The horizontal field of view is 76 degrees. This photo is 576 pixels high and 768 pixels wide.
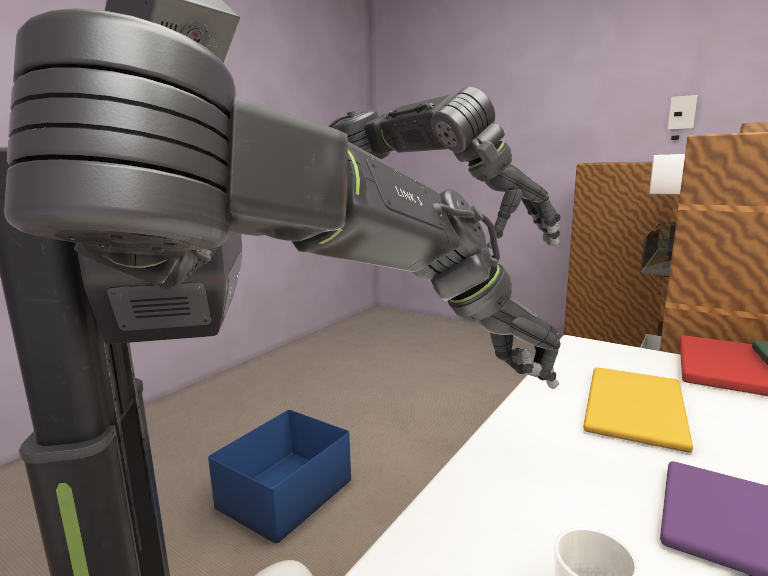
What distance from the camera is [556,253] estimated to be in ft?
11.139

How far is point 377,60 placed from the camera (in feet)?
12.637

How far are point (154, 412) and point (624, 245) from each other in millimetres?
2638

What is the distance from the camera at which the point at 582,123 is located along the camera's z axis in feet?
10.254

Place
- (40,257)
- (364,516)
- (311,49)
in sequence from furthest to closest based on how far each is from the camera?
(311,49) > (364,516) > (40,257)

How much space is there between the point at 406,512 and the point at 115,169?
67.2 cm

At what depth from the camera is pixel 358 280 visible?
412.6 cm

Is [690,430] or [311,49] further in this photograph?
[311,49]

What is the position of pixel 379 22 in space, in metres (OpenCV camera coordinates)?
(-0.035, -2.048, 3.771)

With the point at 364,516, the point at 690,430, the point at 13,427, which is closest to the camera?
the point at 690,430

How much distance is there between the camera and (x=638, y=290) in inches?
103.19

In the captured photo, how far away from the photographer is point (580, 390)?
1.099 m

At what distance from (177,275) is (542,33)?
131.40 inches

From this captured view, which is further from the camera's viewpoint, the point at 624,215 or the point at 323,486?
the point at 624,215

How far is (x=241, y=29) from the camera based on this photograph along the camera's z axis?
2.862 meters

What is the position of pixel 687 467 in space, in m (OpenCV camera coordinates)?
(0.489, 0.289, 0.787)

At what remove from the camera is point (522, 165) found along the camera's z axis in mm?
3395

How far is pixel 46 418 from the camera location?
652 mm

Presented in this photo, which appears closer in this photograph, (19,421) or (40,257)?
(40,257)

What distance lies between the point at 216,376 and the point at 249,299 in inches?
20.56

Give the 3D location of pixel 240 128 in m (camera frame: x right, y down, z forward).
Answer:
(-0.069, -0.077, 0.235)

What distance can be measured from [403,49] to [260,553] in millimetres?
3449

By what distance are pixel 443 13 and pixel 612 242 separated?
206.5 cm
